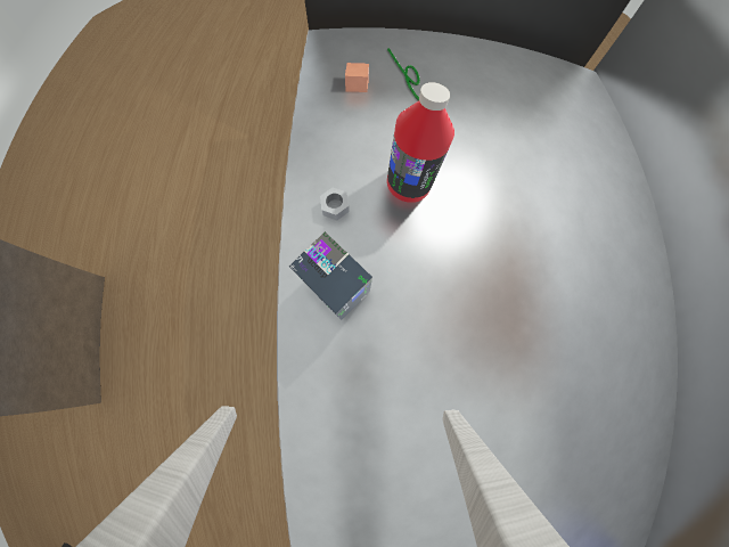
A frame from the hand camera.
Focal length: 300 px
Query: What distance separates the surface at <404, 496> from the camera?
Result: about 34.9 cm
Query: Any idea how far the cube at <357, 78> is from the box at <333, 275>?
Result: about 37.1 cm
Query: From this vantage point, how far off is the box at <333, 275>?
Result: about 31.8 cm
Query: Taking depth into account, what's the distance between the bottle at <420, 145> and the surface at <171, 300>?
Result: about 145.2 cm
